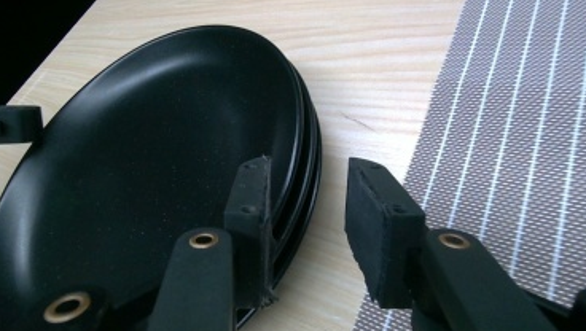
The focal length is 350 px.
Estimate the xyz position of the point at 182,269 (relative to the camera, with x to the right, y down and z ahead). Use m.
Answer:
(-0.020, 0.018, 0.061)

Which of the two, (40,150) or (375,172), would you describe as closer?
(375,172)

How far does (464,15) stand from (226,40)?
14.9 cm

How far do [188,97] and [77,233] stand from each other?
115 mm

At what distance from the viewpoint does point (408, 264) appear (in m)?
0.078

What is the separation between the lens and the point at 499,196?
0.155 m

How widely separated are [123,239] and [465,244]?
20.1 cm

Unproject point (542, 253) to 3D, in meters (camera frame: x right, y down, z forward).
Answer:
(0.097, 0.035, 0.139)

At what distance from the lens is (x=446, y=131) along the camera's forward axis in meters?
0.180

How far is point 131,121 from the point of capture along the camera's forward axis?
0.246 m

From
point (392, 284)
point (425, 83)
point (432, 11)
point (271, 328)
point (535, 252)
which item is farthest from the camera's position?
point (432, 11)

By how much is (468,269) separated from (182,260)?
5.2 centimetres

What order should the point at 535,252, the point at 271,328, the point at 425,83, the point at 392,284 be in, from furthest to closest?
the point at 425,83
the point at 271,328
the point at 535,252
the point at 392,284

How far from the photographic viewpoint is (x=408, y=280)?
0.079m

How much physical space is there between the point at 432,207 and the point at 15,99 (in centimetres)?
49.5

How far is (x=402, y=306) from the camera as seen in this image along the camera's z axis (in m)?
0.081

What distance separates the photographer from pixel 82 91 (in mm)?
252

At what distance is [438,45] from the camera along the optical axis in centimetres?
21.0

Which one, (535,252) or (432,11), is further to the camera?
(432,11)

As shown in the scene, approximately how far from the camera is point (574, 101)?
0.163m

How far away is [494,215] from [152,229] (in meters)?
0.182

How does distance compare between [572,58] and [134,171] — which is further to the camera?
[134,171]

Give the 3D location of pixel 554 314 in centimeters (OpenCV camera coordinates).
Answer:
(4.7, 2.7, 6.3)
